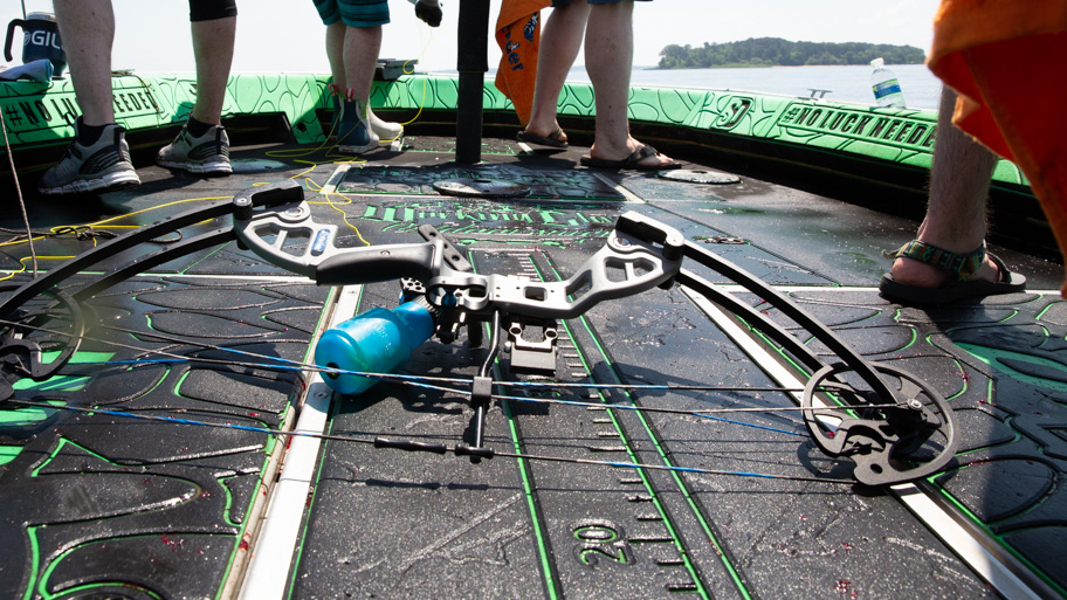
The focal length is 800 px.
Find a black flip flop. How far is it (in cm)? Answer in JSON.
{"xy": [952, 288], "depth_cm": 123.8}
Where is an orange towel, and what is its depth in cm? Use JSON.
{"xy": [524, 12], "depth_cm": 249.5}
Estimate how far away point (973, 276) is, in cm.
125.0
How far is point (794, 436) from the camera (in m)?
0.864
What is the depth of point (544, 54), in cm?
260.0
